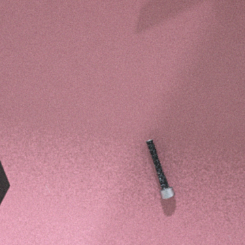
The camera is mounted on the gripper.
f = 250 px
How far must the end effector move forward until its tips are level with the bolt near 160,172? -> Ignoring sideways offset, the bolt near 160,172 is ahead of the fingertips along the gripper's axis by 5.1 centimeters.
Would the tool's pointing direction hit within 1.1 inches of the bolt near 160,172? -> no
